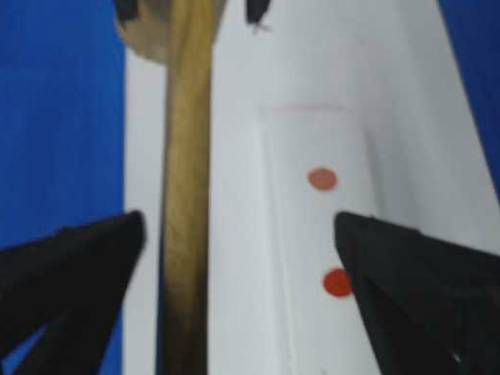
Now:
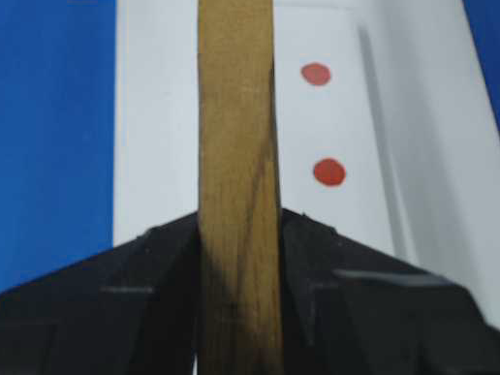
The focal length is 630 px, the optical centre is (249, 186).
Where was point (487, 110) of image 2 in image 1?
[497, 210]
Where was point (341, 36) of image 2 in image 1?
[347, 138]
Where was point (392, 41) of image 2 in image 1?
[399, 138]
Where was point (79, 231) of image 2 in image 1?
hidden
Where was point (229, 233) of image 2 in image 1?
out of view
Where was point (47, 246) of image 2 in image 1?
hidden
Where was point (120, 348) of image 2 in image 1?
on the gripper
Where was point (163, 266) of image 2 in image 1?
on the gripper
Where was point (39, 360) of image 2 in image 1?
on the gripper
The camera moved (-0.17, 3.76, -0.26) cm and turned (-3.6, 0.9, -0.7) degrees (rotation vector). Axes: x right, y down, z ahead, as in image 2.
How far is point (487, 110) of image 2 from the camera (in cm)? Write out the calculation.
In image 1: (497, 210)
Lens distortion: small
Corrected for the turn = (497, 210) rotated by (3.6, -0.9, 0.7) degrees = (485, 173)
Shift in y = 173 − 110 = 63 px
Pixels from centre = 173 − 186 = -13 px
Depth = (focal length × move down − pixels from centre × move ahead) ÷ shift = (630 × 3.76 − (-13) × (-0.26)) ÷ 63 = (2368.8 − 3.38) ÷ 63 = 2365.42 ÷ 63 = 37.5 cm
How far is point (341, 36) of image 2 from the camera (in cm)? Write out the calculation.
In image 1: (347, 138)
Lens distortion: small
Corrected for the turn = (347, 138) rotated by (3.6, -0.9, 0.7) degrees = (338, 99)
Shift in y = 99 − 36 = 63 px
Pixels from centre = 99 − 186 = -87 px
Depth = (focal length × move down − pixels from centre × move ahead) ÷ shift = (630 × 3.76 − (-87) × (-0.26)) ÷ 63 = (2368.8 − 22.62) ÷ 63 = 2346.18 ÷ 63 = 37.2 cm
